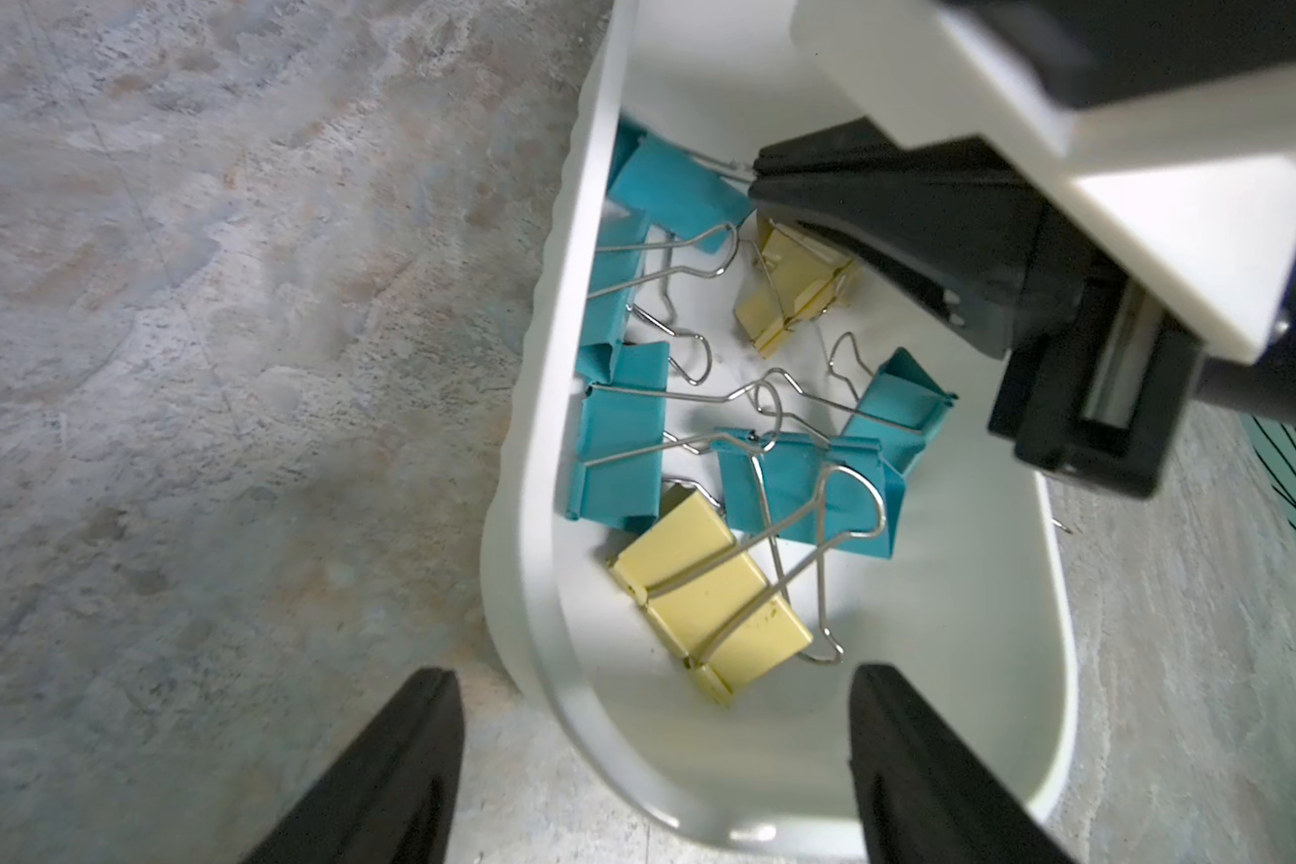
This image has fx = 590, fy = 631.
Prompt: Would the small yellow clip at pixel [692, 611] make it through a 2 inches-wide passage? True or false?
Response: True.

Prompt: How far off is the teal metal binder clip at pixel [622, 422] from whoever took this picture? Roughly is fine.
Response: From the lens, the teal metal binder clip at pixel [622, 422] is about 7 inches away.

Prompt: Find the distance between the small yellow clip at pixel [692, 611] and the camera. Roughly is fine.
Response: The small yellow clip at pixel [692, 611] is at a depth of 7 inches.

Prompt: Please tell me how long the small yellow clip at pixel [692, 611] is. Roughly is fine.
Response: A ruler laid along the small yellow clip at pixel [692, 611] would read about 2 inches.

